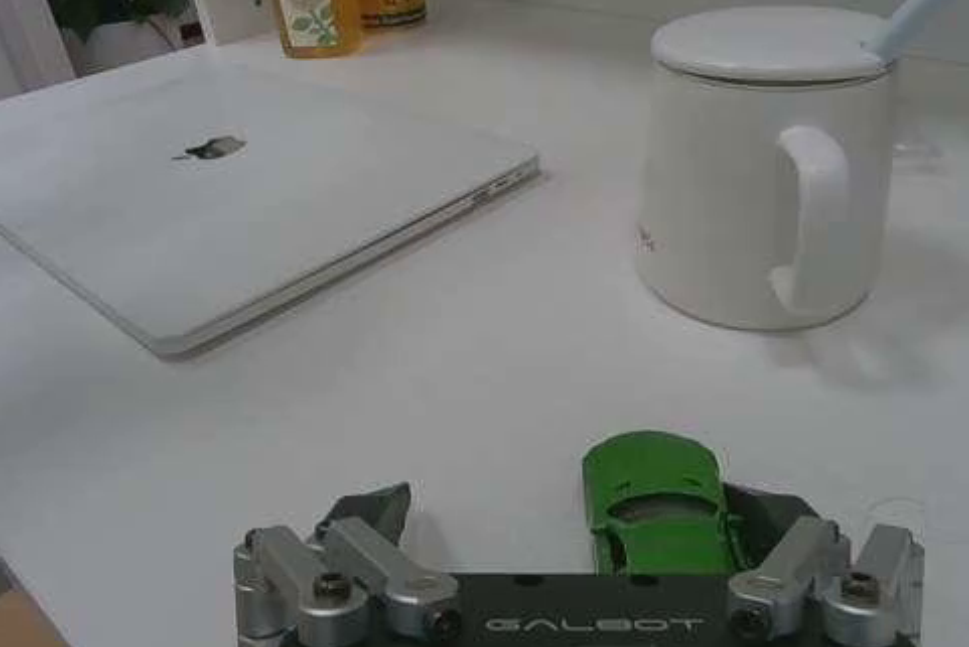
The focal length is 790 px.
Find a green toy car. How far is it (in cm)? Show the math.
Location: (661, 519)
Edge pixels: (587, 512), (723, 497)
Size in pixels = sqrt((723 - 587)^2 + (512 - 497)^2) = 137 px
Real size: about 3.4 cm
Depth = focal length * real size / size in pixels = 790 * 3.4 / 137 = 19.6 cm
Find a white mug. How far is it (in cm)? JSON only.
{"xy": [772, 107], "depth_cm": 24.1}
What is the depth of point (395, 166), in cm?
40.1
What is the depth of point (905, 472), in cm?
22.8
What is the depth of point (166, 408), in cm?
27.0
